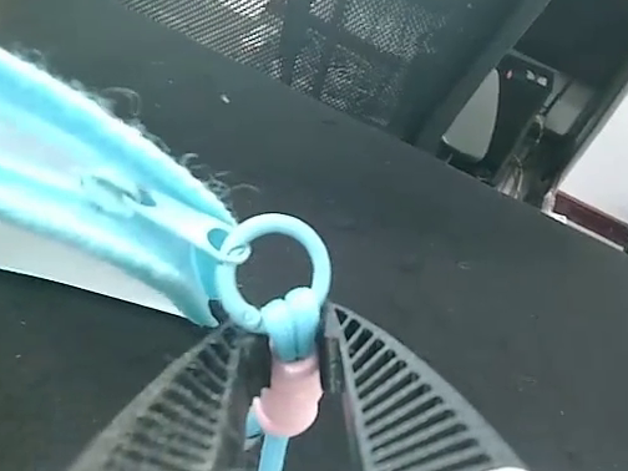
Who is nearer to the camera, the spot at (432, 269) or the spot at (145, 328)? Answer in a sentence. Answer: For the spot at (432, 269) versus the spot at (145, 328), closer to the camera is the spot at (145, 328).
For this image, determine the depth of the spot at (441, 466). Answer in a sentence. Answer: In this image, the depth of the spot at (441, 466) is roughly 8.7 centimetres.
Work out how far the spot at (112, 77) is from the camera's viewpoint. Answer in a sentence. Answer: By my estimate, the spot at (112, 77) is 39.8 centimetres from the camera.
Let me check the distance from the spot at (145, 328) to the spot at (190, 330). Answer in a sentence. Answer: The spot at (145, 328) and the spot at (190, 330) are 2.1 centimetres apart.
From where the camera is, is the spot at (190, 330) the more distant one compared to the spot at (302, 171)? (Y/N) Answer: N
